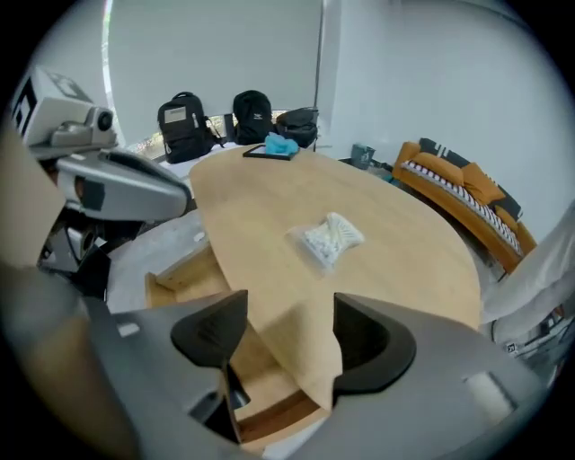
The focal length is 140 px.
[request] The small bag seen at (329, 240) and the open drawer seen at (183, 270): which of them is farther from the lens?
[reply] The open drawer
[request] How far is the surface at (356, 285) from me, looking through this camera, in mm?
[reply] 162 mm
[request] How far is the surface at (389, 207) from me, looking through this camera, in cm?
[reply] 28.2 cm
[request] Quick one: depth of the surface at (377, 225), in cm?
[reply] 24.0 cm
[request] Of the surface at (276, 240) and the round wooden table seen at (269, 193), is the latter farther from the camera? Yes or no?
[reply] Yes
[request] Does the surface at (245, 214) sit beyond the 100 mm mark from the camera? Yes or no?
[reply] Yes
